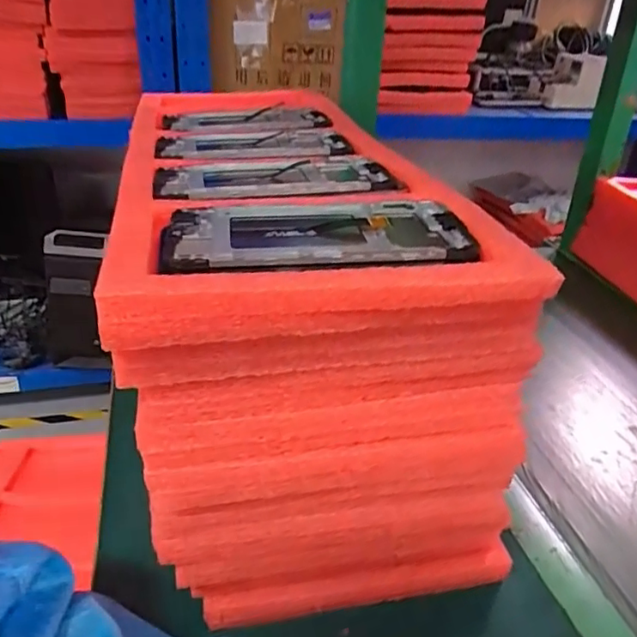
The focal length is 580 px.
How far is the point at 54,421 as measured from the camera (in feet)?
5.764

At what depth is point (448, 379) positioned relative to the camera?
1.008 feet

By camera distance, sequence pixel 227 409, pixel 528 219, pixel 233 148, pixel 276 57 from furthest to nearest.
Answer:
pixel 528 219, pixel 276 57, pixel 233 148, pixel 227 409

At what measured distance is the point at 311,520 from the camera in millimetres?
327

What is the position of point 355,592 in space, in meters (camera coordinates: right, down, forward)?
(0.025, 0.181, 0.379)

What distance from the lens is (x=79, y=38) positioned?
147.8 cm

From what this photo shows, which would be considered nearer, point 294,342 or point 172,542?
point 294,342

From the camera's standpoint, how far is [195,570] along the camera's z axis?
1.093 ft

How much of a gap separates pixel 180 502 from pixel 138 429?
0.049 m

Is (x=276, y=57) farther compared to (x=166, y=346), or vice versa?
(x=276, y=57)

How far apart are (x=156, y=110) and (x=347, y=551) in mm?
522

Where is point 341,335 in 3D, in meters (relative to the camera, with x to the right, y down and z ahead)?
(0.010, 0.008, 0.264)

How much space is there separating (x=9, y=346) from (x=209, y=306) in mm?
1724

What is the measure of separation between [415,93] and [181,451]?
144.6cm

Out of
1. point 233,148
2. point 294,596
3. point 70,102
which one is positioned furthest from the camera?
point 70,102

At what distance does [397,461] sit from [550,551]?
207mm

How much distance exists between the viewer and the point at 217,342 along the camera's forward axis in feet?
0.824

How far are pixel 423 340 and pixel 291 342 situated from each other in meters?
0.067

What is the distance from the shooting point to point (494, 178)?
2107mm

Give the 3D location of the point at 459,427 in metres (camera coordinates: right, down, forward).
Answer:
(0.078, 0.061, 0.319)

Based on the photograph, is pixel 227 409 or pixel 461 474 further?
pixel 461 474

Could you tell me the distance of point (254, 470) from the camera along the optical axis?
11.68 inches

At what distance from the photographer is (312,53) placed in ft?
4.513
